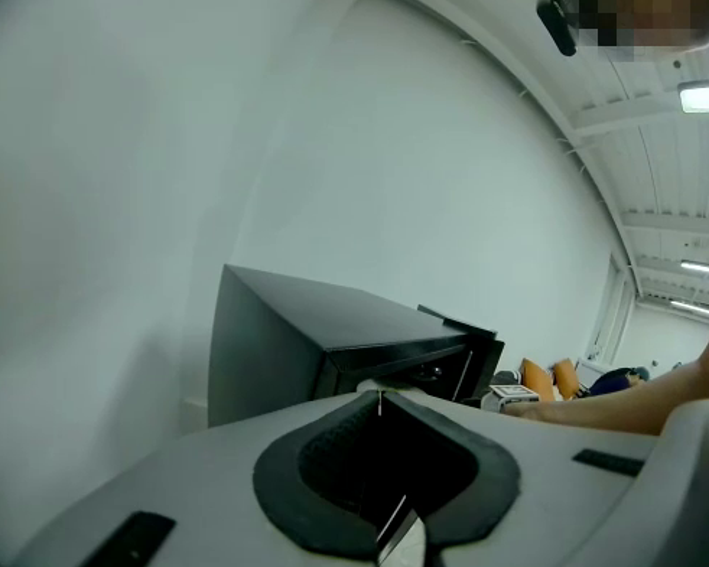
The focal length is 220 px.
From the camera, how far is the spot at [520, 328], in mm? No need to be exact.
1327 mm
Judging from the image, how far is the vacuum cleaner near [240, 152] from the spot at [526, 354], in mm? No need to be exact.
I'd need a view that shows the vacuum cleaner, and this one doesn't.
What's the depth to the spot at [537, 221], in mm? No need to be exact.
1224 mm
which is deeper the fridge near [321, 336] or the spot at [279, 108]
The spot at [279, 108]
